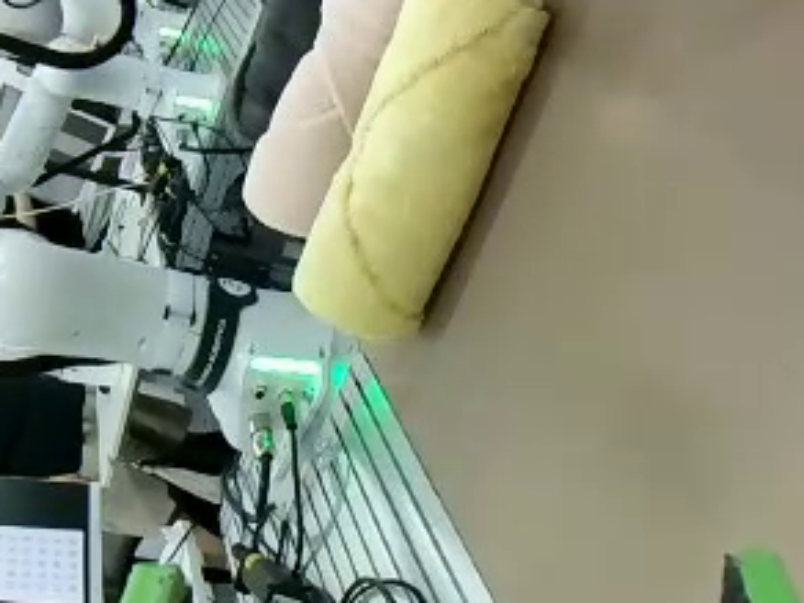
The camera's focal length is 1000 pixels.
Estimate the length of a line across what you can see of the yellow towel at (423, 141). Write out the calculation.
Actual span ≈ 7.6 cm
Edge pixels: (361, 116), (488, 167)
Apparent span = √((488 - 361)² + (167 - 116)²) = 137 px
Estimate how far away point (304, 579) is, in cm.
103.5
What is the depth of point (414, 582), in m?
0.830
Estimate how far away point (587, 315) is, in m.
0.444
